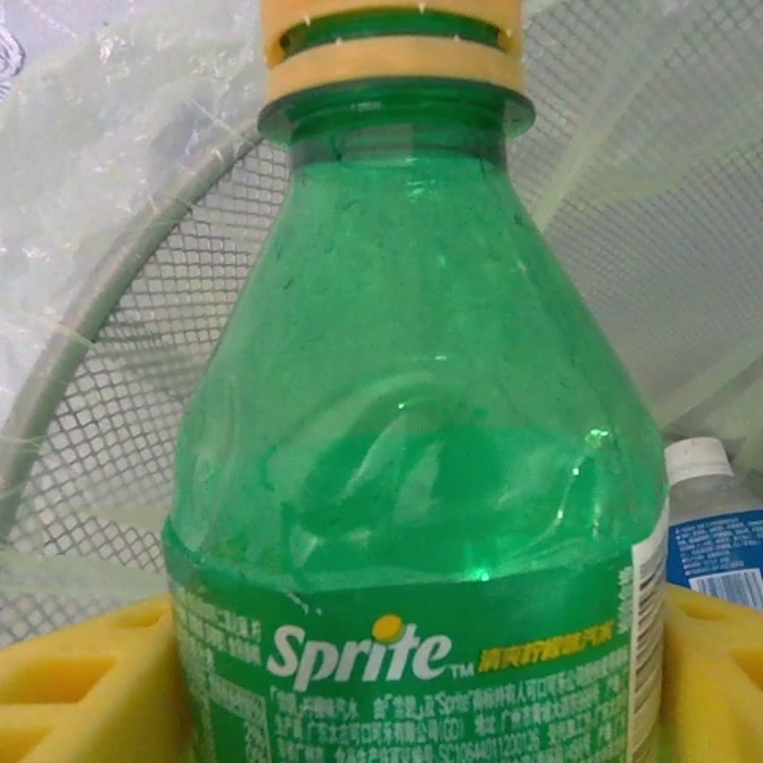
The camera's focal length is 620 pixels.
The gripper-frame move from the fingertips to the green Sprite bottle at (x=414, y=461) is 0.0 inches to the left, 1.5 inches up and 0.7 inches back.
